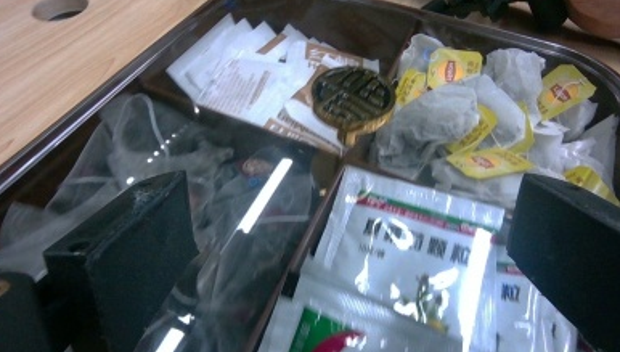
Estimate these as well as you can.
### Depth estimate for the point at (x=249, y=243), please. Roughly is fine.
0.14 m.

### Length of the straight line joining the point at (x=252, y=174) and the point at (x=465, y=240)? Roughly is fine.
0.10 m.

### Distance from the round bronze knob seen at (x=352, y=95) to the point at (x=236, y=267)? Roughly is fine.
0.08 m.

### Which one is closer to the lens, the round bronze knob seen at (x=352, y=95) or the point at (x=222, y=29), in this image?
The round bronze knob seen at (x=352, y=95).

### The point at (x=220, y=49) and the point at (x=252, y=174): which one is nearer to the camera?
The point at (x=252, y=174).

### How far is the point at (x=249, y=243) from the point at (x=220, y=49)? Roughly is fine.
0.15 m.

